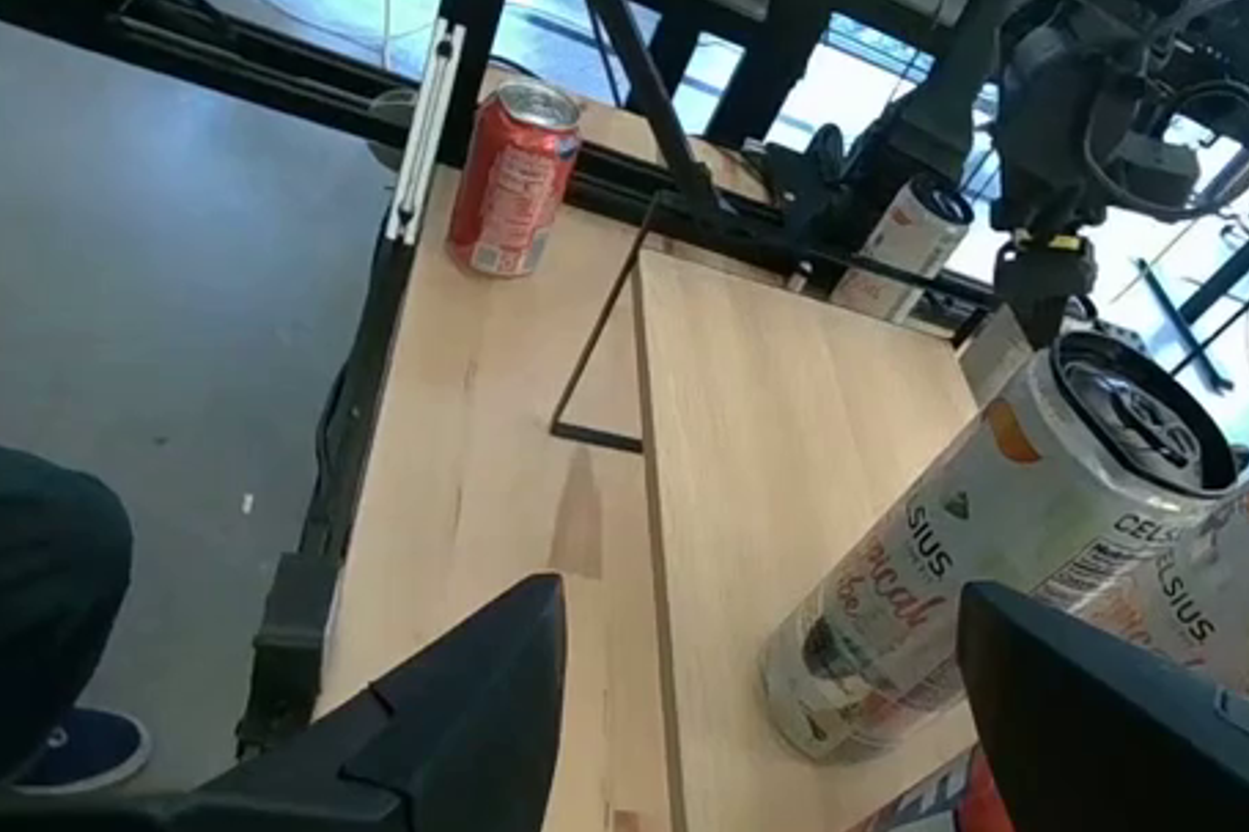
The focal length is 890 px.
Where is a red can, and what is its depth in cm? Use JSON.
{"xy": [525, 146], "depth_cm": 54.5}
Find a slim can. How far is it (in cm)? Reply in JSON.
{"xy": [1085, 468], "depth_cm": 20.2}
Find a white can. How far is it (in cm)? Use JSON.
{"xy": [915, 237], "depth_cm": 65.0}
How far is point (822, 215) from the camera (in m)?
0.790
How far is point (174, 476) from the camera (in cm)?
136.2
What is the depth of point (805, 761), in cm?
29.8
